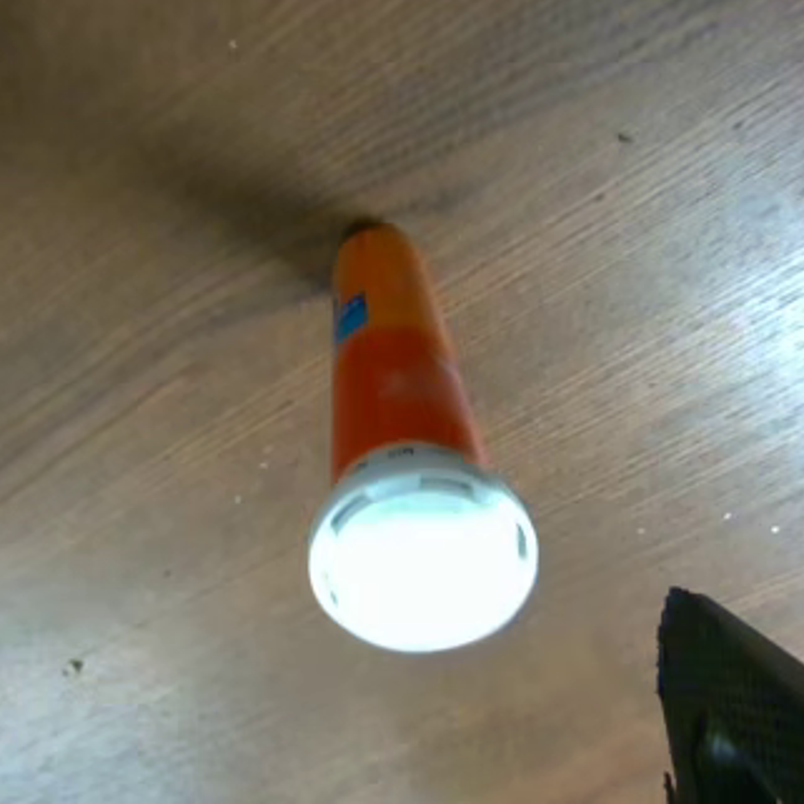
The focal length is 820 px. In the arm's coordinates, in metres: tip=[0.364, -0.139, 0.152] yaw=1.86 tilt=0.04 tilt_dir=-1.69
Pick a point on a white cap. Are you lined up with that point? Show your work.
White cap: pixel (424, 539)
Spot straight below the gripper: (316, 250)
Offset right in the picture ≈ 0.019 m
Offset up in the picture ≈ -0.004 m
Picture right, in the arm's axes = (cos(yaw), sin(yaw)) = (cos(1.86), sin(1.86)) = (-0.285, 0.958)
Picture up, in the arm's axes = (-sin(yaw), cos(yaw)) = (-0.958, -0.285)
Move = offset right * picture right + offset up * picture up = 0.019 * (-0.285, 0.958) + (-0.004) * (-0.958, -0.285) = (-0.002, 0.019) m
New position = tip + move = (0.364, -0.139) + (-0.002, 0.019) = (0.362, -0.120) m
Length of the move = sqrt((-0.002)^2 + 0.019^2) = 0.019 m
Lined up (within 0.02 m)? 0.019 < 0.02, so yes
